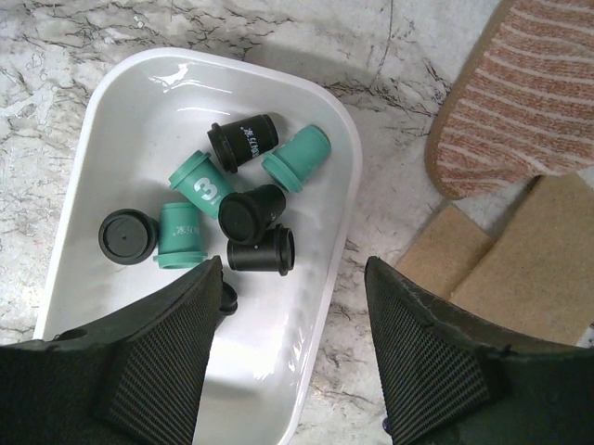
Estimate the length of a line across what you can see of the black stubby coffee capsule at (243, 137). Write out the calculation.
Real span ≈ 4.5 cm
Opposite edges: (215, 152), (273, 123)
Span in the image = √((273 − 215)² + (152 − 123)²) = 65 px
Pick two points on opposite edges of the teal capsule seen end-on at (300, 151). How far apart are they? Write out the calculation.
Real span ≈ 4.7 cm
Opposite edges: (275, 180), (320, 130)
Span in the image = √((320 − 275)² + (180 − 130)²) = 67 px
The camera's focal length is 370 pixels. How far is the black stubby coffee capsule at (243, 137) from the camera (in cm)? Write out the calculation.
Depth = focal length × real span ÷ span in the image = 370 × 4.5 ÷ 65 = 25.6 cm
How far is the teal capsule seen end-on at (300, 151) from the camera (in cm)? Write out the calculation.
Depth = focal length × real span ÷ span in the image = 370 × 4.7 ÷ 67 = 26.0 cm
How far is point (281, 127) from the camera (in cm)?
27.0
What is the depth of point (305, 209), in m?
0.28
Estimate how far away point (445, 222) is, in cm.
27.5
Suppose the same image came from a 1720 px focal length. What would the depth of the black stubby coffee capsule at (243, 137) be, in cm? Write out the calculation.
Depth = focal length × real span ÷ span in the image = 1720 × 4.5 ÷ 65 = 119.1 cm
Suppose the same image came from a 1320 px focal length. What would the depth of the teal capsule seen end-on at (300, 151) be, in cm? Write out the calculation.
Depth = focal length × real span ÷ span in the image = 1320 × 4.7 ÷ 67 = 92.6 cm
